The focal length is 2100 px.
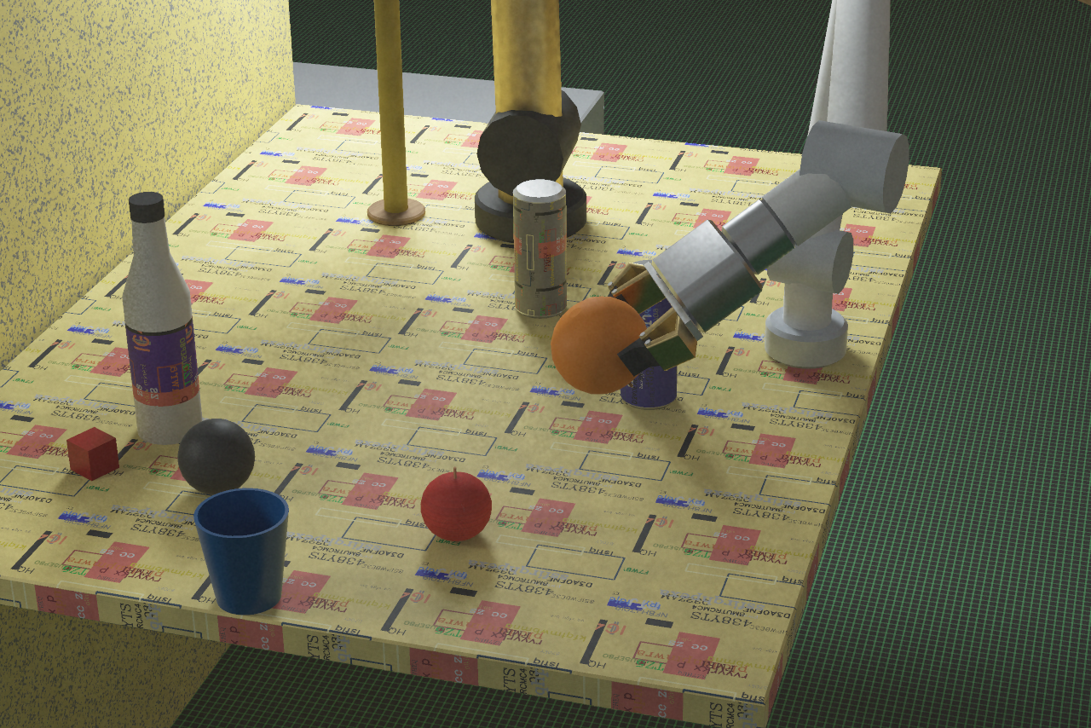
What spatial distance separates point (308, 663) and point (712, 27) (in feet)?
8.427

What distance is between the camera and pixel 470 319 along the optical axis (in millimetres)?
2136

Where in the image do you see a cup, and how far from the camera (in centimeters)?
(244, 547), 163.3 centimeters

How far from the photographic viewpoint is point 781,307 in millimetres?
2074

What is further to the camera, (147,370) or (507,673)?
(147,370)

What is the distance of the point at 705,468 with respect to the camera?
6.130 feet

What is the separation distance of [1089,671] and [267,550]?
1.369m

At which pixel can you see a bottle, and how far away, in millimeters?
(159, 330), 1861 millimeters

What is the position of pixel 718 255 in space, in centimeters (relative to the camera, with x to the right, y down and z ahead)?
(13.0, -8.1, 157.4)

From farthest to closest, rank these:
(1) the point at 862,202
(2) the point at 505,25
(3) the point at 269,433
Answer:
(2) the point at 505,25, (3) the point at 269,433, (1) the point at 862,202

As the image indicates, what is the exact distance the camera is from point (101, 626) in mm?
2343

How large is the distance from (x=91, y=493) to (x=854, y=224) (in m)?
0.930

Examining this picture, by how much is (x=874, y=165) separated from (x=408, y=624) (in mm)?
509

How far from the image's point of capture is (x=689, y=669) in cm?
160.3

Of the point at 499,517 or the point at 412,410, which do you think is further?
the point at 412,410

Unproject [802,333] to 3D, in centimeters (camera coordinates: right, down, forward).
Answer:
(24.8, -2.9, 202.3)

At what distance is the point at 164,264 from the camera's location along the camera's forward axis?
6.072 ft

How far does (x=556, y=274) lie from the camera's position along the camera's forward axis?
2.113m

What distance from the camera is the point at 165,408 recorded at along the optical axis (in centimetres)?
189.8
